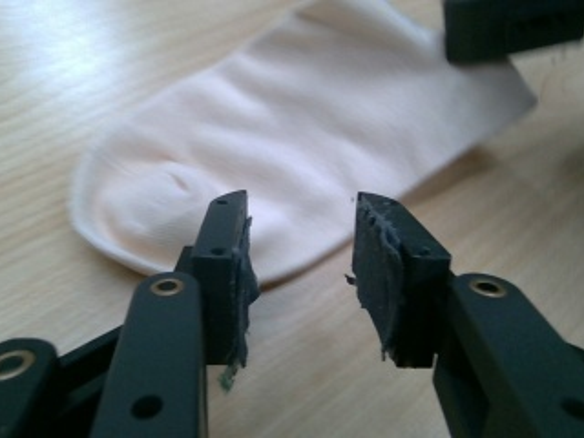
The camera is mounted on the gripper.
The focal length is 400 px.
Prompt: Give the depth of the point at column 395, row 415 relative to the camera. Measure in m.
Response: 0.115 m

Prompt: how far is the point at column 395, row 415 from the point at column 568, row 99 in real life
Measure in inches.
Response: 7.9 in

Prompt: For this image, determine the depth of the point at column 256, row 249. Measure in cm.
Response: 13.1 cm

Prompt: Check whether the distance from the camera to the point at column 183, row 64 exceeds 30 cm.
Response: no

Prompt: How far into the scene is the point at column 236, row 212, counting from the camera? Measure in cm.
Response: 8.8 cm

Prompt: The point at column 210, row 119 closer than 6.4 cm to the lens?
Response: no

